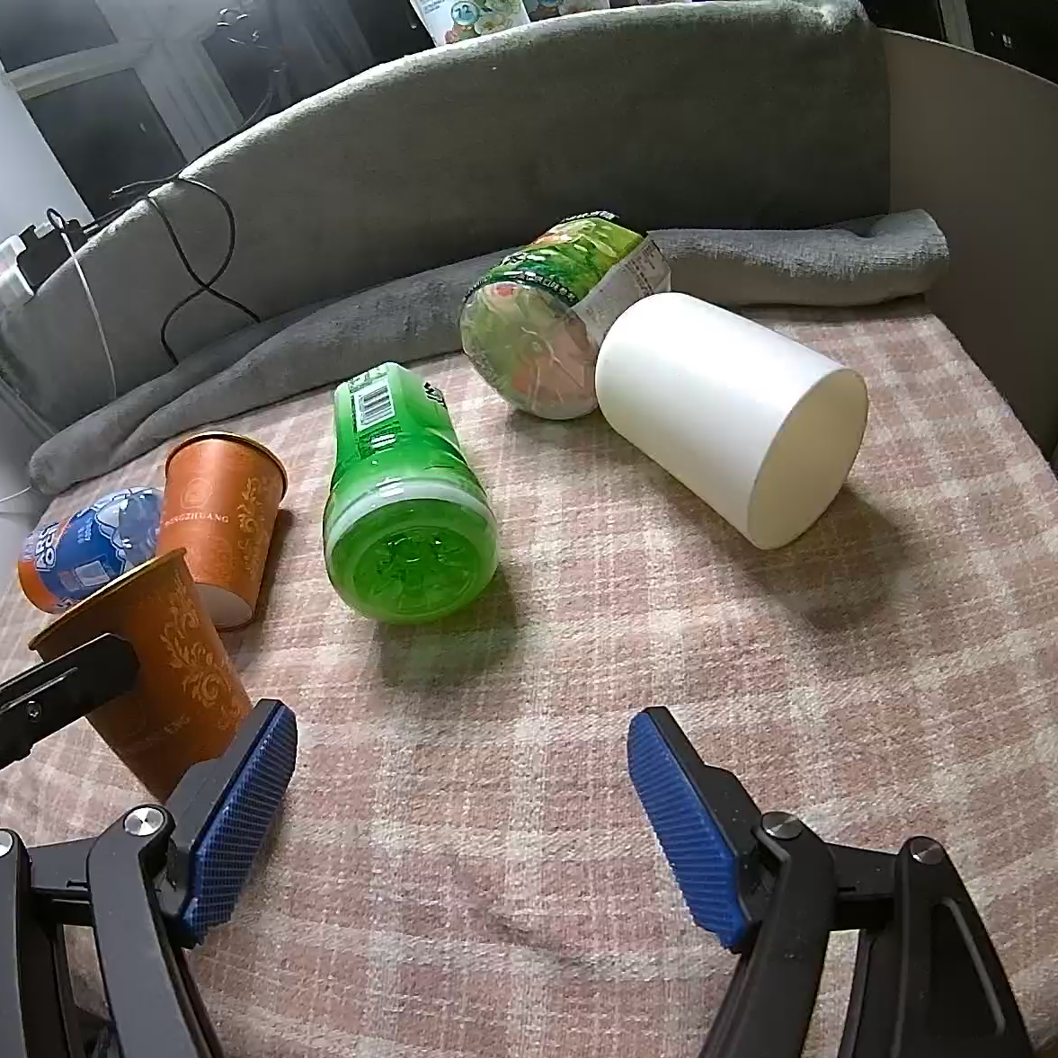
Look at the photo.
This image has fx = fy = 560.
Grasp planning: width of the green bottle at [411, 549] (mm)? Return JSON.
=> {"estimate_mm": 56}
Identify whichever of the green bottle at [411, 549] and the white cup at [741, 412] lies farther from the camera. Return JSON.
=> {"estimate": "green bottle"}
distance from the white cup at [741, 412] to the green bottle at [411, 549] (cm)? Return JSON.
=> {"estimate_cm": 12.1}
